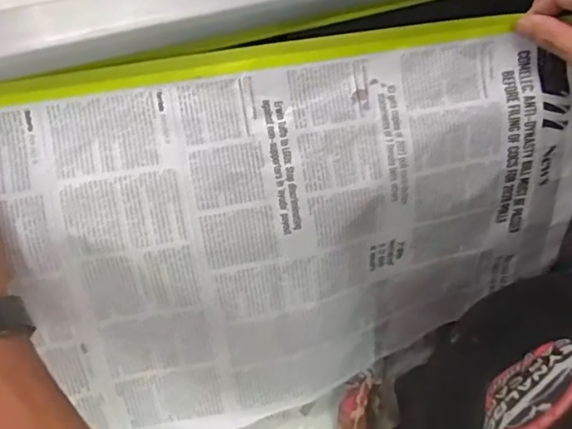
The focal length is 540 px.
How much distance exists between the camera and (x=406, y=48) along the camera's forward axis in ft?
1.36

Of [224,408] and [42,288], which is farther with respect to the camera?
[224,408]

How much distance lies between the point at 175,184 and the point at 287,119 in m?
0.10

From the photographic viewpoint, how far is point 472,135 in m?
0.44

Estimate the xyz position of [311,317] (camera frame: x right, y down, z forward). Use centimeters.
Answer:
(2.3, 8.8, 47.7)

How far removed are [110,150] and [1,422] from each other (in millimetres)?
189

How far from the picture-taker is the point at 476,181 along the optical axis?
46.3cm

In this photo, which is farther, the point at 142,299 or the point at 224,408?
the point at 224,408

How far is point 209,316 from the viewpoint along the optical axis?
1.490 ft

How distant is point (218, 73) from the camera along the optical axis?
1.331ft

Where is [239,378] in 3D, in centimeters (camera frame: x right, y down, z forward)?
(-4.0, 14.3, 48.8)

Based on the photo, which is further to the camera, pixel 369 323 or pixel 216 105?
pixel 369 323

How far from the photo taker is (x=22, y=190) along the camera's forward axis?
0.40m

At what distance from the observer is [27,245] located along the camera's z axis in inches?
15.95

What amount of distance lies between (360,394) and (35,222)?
1.190 ft

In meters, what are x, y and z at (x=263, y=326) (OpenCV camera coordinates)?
(-0.019, 0.093, 0.467)

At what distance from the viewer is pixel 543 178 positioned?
0.47m

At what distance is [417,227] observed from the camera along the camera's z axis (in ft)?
1.56

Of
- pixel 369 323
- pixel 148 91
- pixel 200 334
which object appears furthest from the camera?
pixel 369 323

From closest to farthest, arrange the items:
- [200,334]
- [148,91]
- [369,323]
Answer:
[148,91] < [200,334] < [369,323]

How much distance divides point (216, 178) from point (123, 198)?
0.07 meters

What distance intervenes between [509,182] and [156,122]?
30.2cm

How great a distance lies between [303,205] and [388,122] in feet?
0.31
